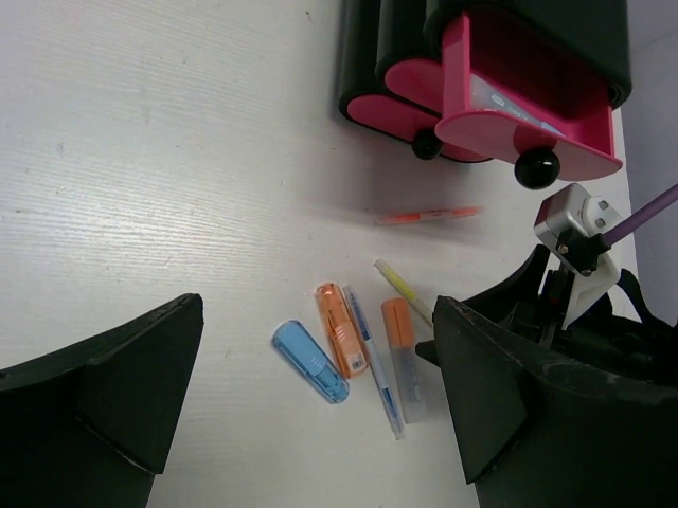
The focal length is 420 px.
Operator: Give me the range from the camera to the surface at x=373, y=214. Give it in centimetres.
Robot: 41.1 cm.
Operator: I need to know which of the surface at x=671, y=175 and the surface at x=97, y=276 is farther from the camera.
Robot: The surface at x=671, y=175.
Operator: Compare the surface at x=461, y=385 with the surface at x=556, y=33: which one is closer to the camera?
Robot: The surface at x=461, y=385.
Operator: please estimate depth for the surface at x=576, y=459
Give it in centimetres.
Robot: 6.3 cm.
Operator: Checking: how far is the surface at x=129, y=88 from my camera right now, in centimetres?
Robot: 31.5 cm.
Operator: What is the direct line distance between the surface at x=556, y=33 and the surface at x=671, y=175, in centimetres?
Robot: 55.9 cm.
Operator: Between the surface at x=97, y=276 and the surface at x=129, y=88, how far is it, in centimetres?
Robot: 14.6 cm.
